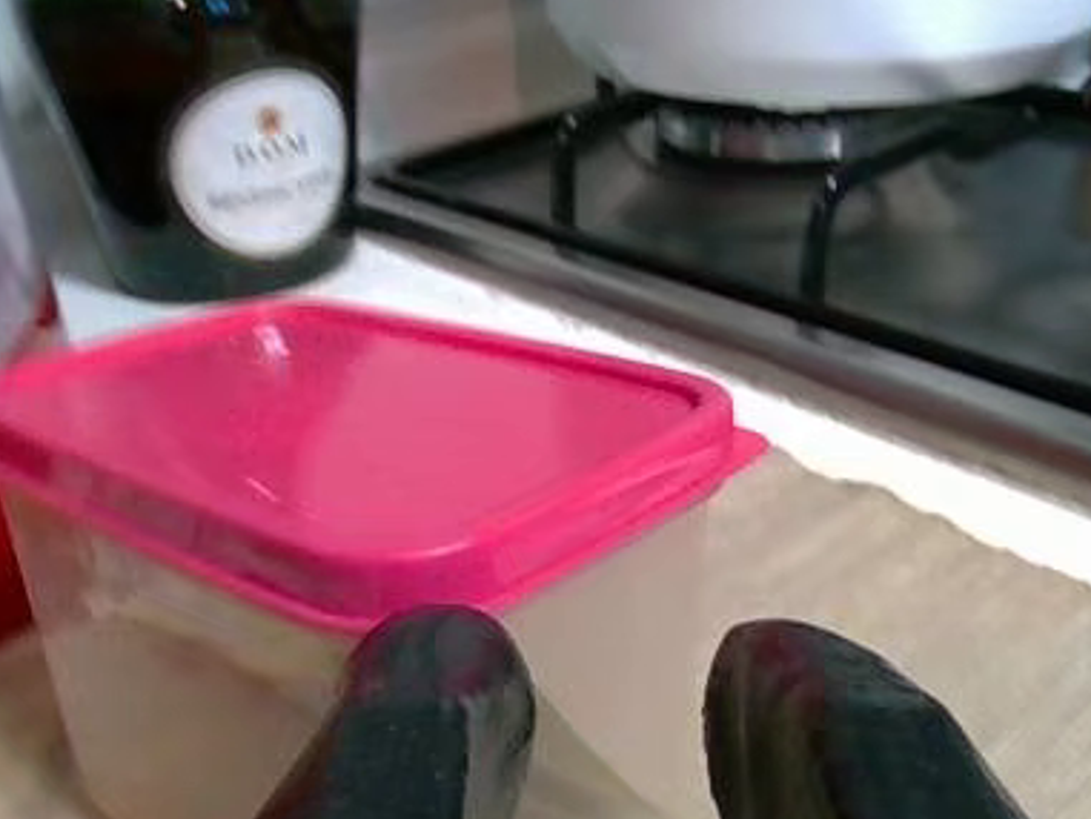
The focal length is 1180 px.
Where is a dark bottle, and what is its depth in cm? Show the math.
Location: (190, 10)
Edge pixels: (47, 80), (353, 80)
Span in pixels = 353 - 47 = 306 px
Real span: about 8.8 cm
Depth = focal length * real span / span in pixels = 1180 * 8.8 / 306 = 33.9 cm
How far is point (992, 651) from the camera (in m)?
0.216
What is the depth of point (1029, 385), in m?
0.276
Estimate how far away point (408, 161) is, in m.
0.445
